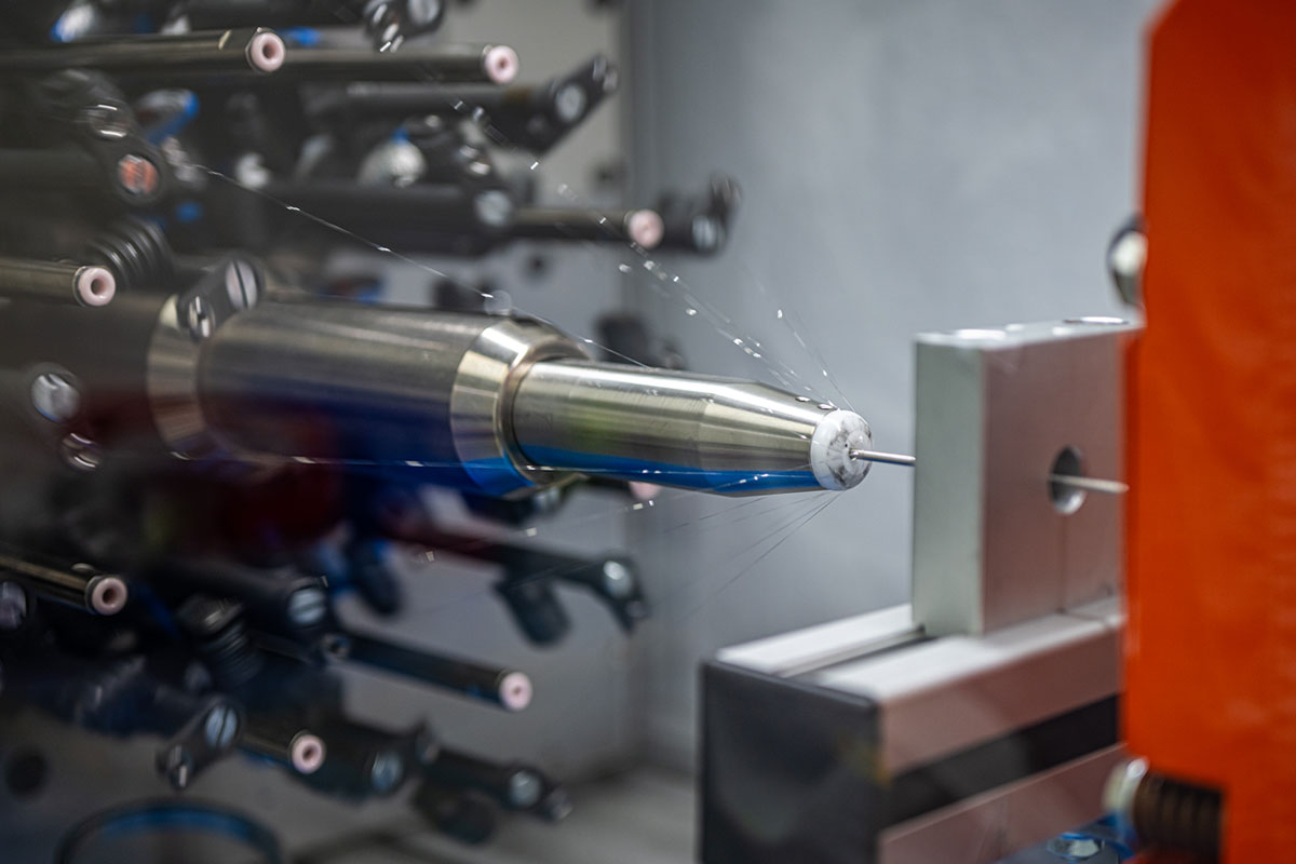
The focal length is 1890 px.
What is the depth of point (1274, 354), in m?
0.364
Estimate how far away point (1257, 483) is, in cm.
36.8
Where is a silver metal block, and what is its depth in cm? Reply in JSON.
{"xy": [1010, 469], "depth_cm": 45.2}
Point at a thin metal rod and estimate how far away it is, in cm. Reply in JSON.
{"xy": [1090, 483], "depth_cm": 46.5}
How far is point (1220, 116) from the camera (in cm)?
36.2
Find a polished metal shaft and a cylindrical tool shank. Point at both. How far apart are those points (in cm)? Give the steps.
Polished metal shaft: pixel (503, 404), depth: about 44.3 cm
Cylindrical tool shank: pixel (375, 388), depth: about 46.1 cm
Offset across the image: about 3.3 cm
Depth offset = 46.1 - 44.3 = 1.8 cm
Total distance = sqrt(offset across the image^2 + depth offset^2) = sqrt(3.3^2 + 1.8^2) = 3.8 cm
